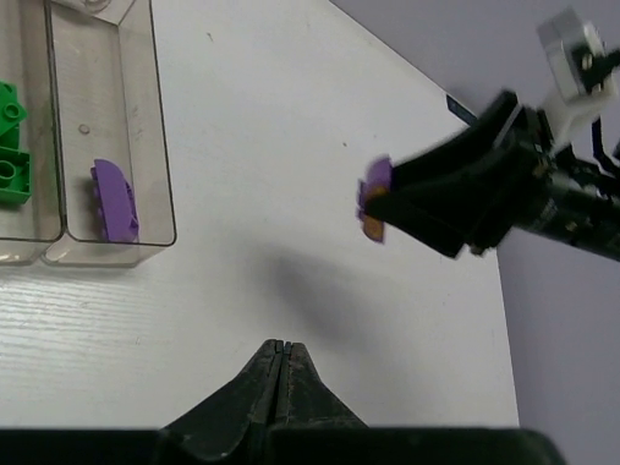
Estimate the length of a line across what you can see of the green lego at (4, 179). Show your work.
True size ~ 3.7 cm
Edges: (4, 148), (4, 203)
Size in the image = 203 - 148 = 55 px
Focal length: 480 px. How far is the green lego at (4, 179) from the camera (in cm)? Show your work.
Distance from the camera = focal length * true size / size in the image = 480 * 3.7 / 55 = 32.3 cm
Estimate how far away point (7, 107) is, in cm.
31.0
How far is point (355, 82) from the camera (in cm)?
65.8
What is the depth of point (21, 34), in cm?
36.7
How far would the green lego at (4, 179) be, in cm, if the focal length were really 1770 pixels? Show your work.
Distance from the camera = focal length * true size / size in the image = 1770 * 3.7 / 55 = 119.1 cm
